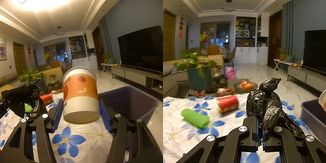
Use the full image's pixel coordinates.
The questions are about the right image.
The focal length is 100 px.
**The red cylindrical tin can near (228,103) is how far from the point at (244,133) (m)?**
0.32 metres

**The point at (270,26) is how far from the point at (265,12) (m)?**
0.73 metres

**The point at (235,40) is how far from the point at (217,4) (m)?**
1.99 metres

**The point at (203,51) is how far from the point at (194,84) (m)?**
2.84 metres

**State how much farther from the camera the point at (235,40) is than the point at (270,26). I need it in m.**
0.78 metres

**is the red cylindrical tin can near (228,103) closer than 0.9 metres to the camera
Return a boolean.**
true

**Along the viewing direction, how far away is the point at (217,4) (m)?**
3.22 metres

